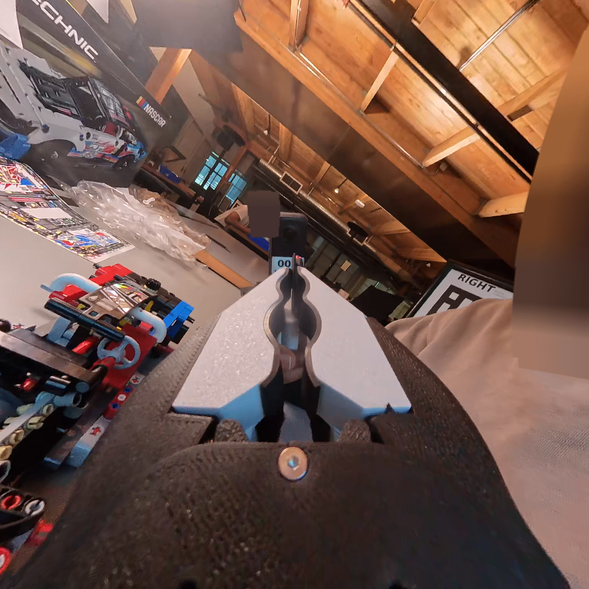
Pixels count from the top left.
> Looking at this photo, what's the depth of the point at (x=516, y=160)?
(A) 250.7 cm (B) 52.3 cm (C) 114.5 cm
(A) 250.7 cm
> At what distance from the camera does the point at (x=325, y=483) appear?
(A) 4.7 cm (B) 2.4 cm
(A) 4.7 cm
> Depth comparison between the point at (x=167, y=171) and the point at (x=221, y=426): which is farther?
(A) the point at (x=221, y=426) (B) the point at (x=167, y=171)
(B) the point at (x=167, y=171)
